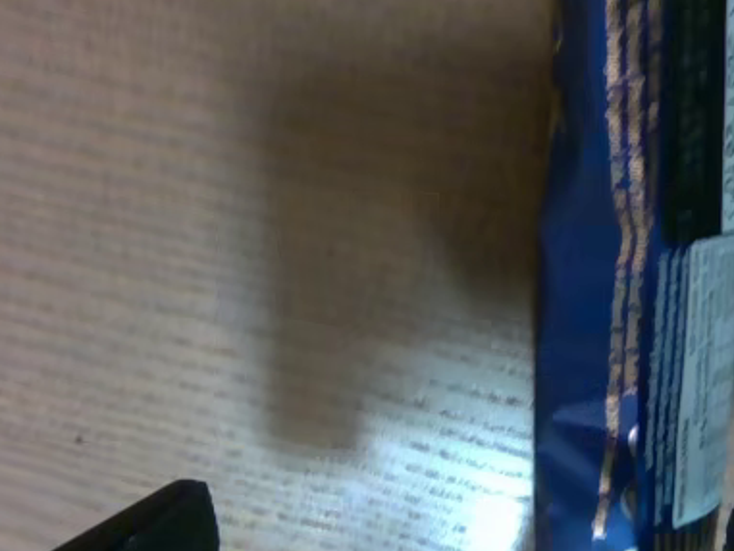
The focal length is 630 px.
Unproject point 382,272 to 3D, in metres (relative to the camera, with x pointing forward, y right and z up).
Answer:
(0.112, 0.003, 0.000)

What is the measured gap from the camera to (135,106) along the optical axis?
11.6 centimetres

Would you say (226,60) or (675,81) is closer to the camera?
(675,81)

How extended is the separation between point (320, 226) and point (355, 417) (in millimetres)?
37

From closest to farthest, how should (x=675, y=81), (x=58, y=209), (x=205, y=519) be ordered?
(x=675, y=81) < (x=205, y=519) < (x=58, y=209)

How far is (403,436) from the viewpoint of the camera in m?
0.119

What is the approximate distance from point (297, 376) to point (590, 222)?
6.4 centimetres

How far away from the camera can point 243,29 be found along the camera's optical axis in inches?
4.28

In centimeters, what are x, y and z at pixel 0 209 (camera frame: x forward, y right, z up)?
(12.6, -6.6, 1.2)

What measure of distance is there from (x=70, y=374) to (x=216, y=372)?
0.098 ft

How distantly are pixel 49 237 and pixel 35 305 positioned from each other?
0.046ft

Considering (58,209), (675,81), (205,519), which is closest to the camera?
(675,81)

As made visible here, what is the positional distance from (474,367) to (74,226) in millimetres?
78

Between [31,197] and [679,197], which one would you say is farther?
[31,197]

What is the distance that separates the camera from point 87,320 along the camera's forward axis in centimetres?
12.8

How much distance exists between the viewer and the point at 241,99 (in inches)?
4.38

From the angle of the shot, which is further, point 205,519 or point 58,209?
point 58,209

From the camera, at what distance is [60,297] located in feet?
0.419

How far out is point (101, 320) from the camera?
0.417ft

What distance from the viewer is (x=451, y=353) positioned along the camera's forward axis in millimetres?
113

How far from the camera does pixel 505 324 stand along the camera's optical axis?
109 millimetres

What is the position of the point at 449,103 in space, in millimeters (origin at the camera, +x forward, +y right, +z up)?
(103, 14, 28)

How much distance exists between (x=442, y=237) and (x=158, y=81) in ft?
0.181
